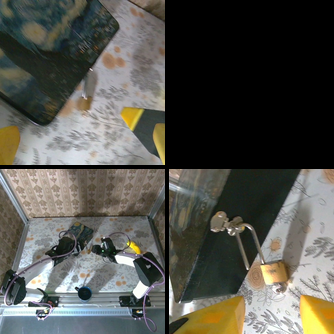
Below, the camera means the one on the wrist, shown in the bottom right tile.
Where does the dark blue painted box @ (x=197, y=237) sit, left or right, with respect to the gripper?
left
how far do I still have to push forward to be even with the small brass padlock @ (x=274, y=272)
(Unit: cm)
about 6.3 cm
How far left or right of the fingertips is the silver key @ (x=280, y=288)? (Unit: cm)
right by 1.1 cm
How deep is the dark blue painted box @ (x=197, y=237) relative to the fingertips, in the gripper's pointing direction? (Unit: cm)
about 7.1 cm
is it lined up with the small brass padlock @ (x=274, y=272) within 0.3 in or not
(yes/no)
no
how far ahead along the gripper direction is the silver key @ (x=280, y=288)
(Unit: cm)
about 6.2 cm
